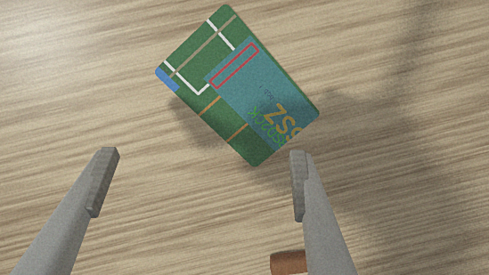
If I'm looking through this camera, how far away is the plug located at (289,263)? I need it in centimeters.
Answer: about 22cm
Camera distance of the card located at (237,87)? I need it in centimeters.
Answer: about 18cm
Operator question: is the card located at (237,87) to the gripper's left in this view?
Answer: no
how far r the fingers from the spot at pixel (114,212)
I need it in centimeters.
Answer: about 10cm
Work out how far left or right the plug located at (289,263) is from the claw. I need it in centimeters.
Answer: 5cm right
remaining TCP advance to the spot at pixel (211,114)? I need it in centimeters.
Answer: about 5cm
distance gripper fingertips→the spot at pixel (167,31)? I need it in centimeters.
Answer: about 7cm
